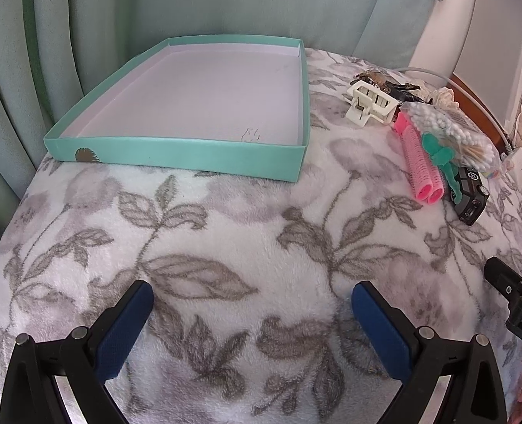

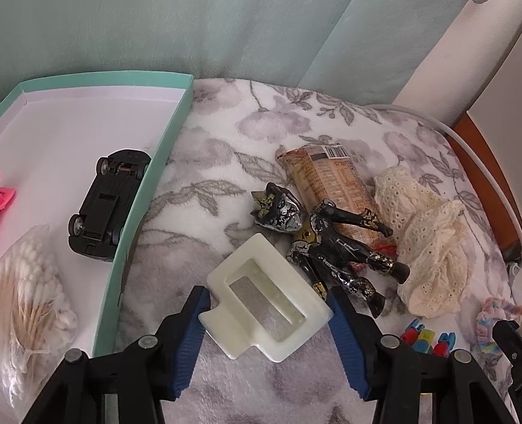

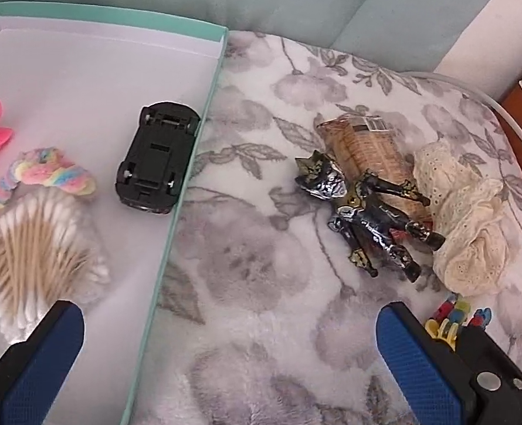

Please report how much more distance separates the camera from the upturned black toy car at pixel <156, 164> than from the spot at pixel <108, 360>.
3.0 centimeters

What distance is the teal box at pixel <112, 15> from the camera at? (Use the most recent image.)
25.0 centimeters

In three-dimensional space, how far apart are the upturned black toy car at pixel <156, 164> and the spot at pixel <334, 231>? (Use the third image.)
11.5 centimeters

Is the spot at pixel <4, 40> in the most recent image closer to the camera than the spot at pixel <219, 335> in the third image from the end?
nope

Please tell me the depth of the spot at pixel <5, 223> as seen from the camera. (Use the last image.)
14.2 centimeters

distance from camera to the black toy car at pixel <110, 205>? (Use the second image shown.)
12.5 centimeters

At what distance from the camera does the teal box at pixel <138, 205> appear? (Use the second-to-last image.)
13.3 centimeters

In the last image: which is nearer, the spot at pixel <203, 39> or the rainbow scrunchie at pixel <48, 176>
the rainbow scrunchie at pixel <48, 176>

